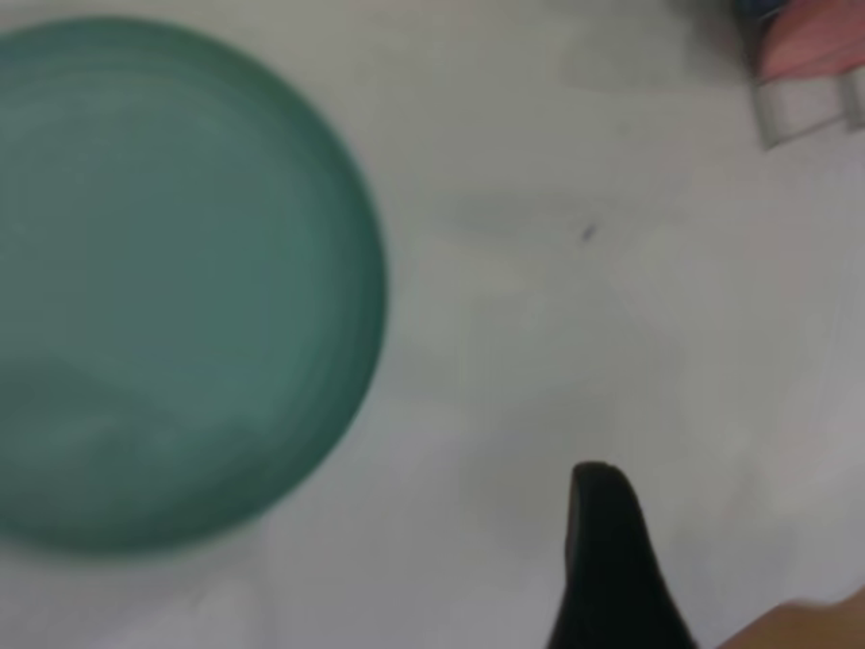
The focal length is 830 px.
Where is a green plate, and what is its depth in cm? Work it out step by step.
Pixel: (193, 262)
Opposite edges: (193, 33), (193, 540)
Size in pixels = 540 - 33 = 507 px
Actual size: about 20.5 cm
Depth = focal length * actual size / size in pixels = 830 * 20.5 / 507 = 33.6 cm
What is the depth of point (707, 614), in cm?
46.2
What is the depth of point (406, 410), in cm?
38.2
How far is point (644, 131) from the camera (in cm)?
46.2
